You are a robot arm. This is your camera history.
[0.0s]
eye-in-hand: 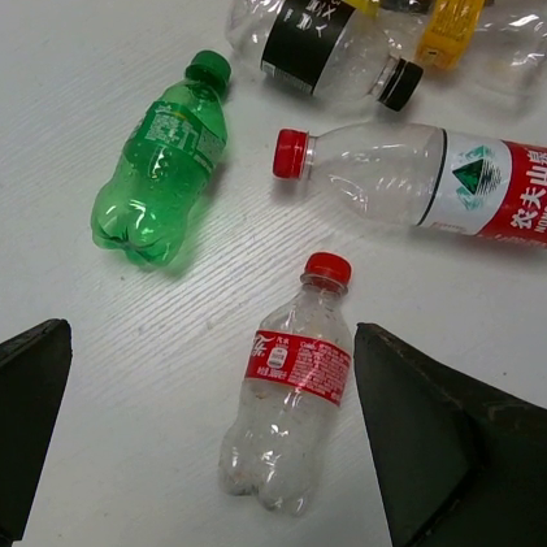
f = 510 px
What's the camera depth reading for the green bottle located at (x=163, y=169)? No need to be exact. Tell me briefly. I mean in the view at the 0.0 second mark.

321 millimeters, roughly.

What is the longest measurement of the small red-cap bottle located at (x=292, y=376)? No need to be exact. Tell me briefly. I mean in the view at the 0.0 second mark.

It measures roughly 155 millimeters.

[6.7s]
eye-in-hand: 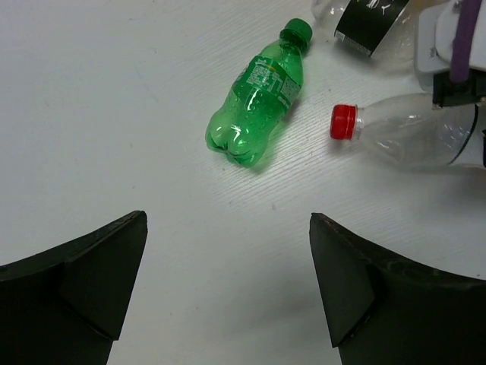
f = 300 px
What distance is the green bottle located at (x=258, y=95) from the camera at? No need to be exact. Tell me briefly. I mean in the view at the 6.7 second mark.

Estimated at 277 millimeters.

